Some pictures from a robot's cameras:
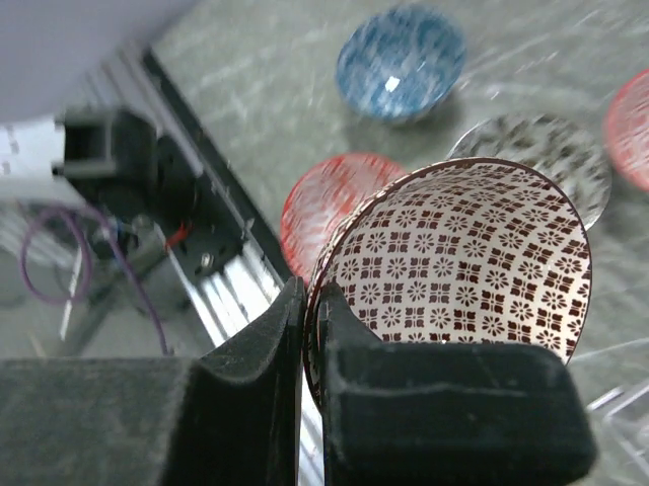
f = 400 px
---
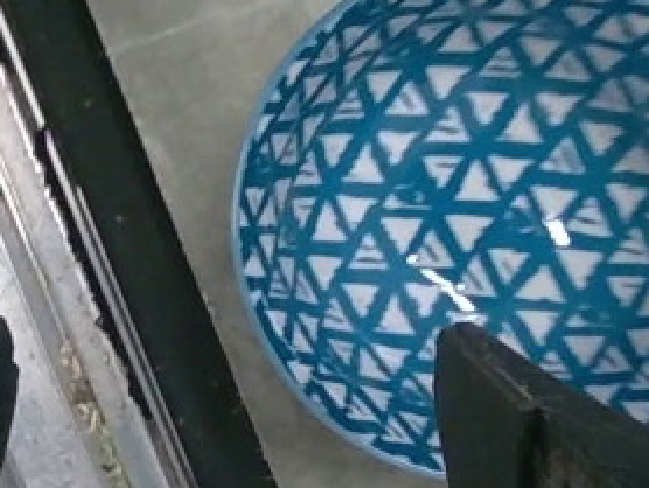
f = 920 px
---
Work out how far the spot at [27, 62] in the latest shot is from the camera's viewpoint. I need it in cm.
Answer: Roughly 26.5 cm
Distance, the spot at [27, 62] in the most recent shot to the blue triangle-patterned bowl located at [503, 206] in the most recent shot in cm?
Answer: Roughly 14.3 cm
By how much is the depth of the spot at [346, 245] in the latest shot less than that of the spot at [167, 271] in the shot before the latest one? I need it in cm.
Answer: 21.5 cm
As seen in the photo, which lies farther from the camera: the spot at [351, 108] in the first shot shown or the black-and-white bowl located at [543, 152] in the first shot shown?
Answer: The spot at [351, 108] in the first shot shown
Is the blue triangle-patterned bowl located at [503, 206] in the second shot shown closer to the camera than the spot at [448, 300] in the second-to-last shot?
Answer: No
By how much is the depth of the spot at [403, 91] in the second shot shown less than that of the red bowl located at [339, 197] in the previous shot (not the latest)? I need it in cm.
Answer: 12.7 cm
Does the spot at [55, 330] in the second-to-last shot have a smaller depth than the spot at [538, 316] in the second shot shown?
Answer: No
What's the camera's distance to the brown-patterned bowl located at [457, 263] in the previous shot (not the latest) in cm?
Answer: Roughly 19.4 cm
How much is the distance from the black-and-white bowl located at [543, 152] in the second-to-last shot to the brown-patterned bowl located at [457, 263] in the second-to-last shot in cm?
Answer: Roughly 20.4 cm
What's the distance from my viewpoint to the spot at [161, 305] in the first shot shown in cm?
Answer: Roughly 44.8 cm
